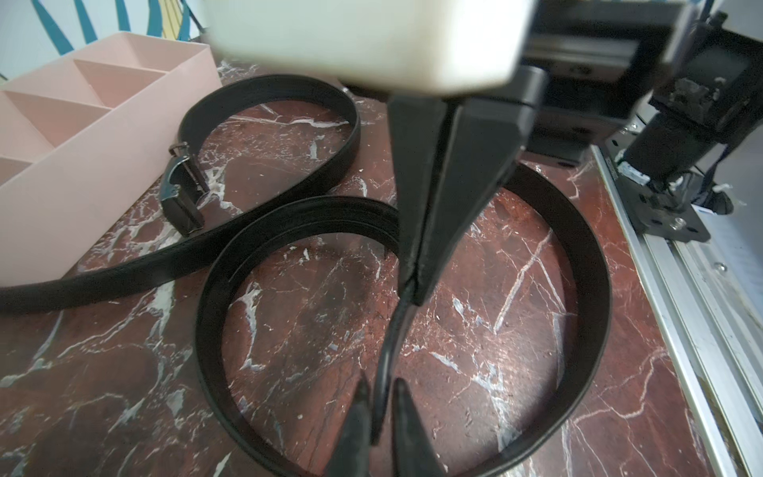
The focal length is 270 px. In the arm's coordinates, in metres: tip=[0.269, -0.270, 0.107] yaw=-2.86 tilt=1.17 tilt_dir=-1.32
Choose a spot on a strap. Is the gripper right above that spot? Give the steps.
Strap: pixel (99, 285)
Going straight down, the gripper lands at: (381, 388)
Offset right in the image ≈ -0.194 m
Offset up in the image ≈ 0.074 m
Image right, in the arm's axes = (cos(yaw), sin(yaw)) = (cos(-2.86), sin(-2.86)) = (-0.961, -0.278)
Image up, in the arm's axes = (-sin(yaw), cos(yaw)) = (0.278, -0.961)
Move = offset right * image right + offset up * image up = -0.194 * (-0.961, -0.278) + 0.074 * (0.278, -0.961) = (0.207, -0.017) m
Goal = tip + move = (0.269, -0.270) + (0.207, -0.017) = (0.476, -0.287) m
Length of the move = sqrt(0.207^2 + (-0.017)^2) = 0.208 m
Lined up (within 0.02 m)? 0.208 >= 0.02, so no
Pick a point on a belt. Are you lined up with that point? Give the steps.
Belt: pixel (314, 216)
Going straight down, the gripper lands at: (381, 388)
Offset right in the image ≈ -0.056 m
Offset up in the image ≈ 0.148 m
Image right, in the arm's axes = (cos(yaw), sin(yaw)) = (cos(-2.86), sin(-2.86)) = (-0.961, -0.278)
Image up, in the arm's axes = (-sin(yaw), cos(yaw)) = (0.278, -0.961)
Move = offset right * image right + offset up * image up = -0.056 * (-0.961, -0.278) + 0.148 * (0.278, -0.961) = (0.095, -0.127) m
Goal = tip + move = (0.269, -0.270) + (0.095, -0.127) = (0.364, -0.397) m
Length of the move = sqrt(0.095^2 + (-0.127)^2) = 0.159 m
Lined up (within 0.02 m)? 0.159 >= 0.02, so no
